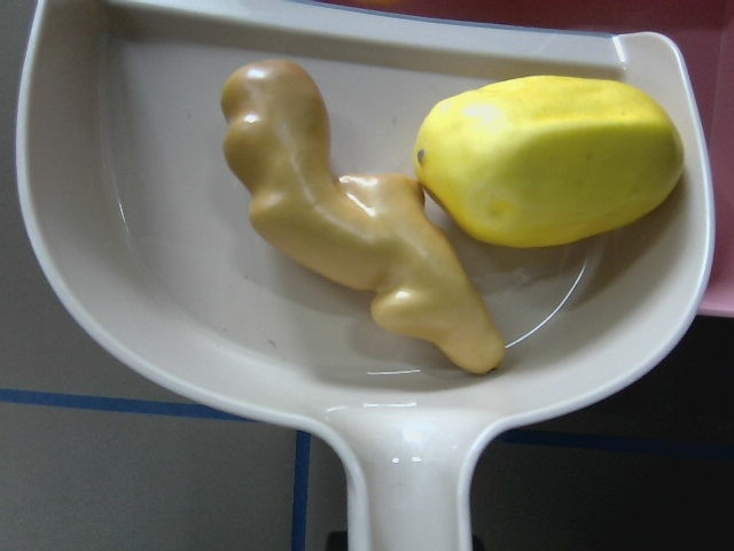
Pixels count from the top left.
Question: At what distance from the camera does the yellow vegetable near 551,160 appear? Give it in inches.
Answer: 7.1 inches

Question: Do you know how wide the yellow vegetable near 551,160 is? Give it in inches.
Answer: 2.4 inches

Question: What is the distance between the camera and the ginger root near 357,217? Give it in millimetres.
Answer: 181 millimetres

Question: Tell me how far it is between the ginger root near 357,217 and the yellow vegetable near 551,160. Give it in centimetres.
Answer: 6.8 centimetres

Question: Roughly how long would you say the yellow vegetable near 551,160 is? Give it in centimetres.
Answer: 9.3 centimetres

